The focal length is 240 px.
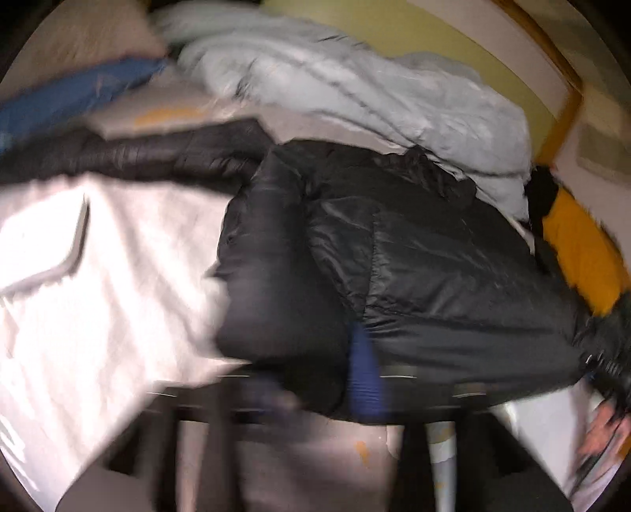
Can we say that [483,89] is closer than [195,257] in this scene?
No

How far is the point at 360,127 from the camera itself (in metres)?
0.504

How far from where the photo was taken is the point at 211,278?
0.473ft

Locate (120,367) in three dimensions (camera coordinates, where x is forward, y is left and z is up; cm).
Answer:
(8.8, 10.1, -5.5)

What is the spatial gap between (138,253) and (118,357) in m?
0.073

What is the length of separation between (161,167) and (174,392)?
189 millimetres

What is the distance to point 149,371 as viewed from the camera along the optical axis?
0.094 metres

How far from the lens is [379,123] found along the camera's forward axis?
1.619ft

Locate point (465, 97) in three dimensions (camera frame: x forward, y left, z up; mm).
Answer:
(465, -428, 468)

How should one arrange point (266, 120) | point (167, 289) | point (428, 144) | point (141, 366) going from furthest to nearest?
point (428, 144) → point (266, 120) → point (167, 289) → point (141, 366)

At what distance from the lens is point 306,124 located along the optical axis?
17.39 inches

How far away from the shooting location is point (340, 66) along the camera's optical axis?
0.414 metres

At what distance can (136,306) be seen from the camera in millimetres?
112

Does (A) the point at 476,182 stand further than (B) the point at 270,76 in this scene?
Yes

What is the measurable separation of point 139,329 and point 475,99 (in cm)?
81.8

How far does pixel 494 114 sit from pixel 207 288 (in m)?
0.781

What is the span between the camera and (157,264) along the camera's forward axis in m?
0.134
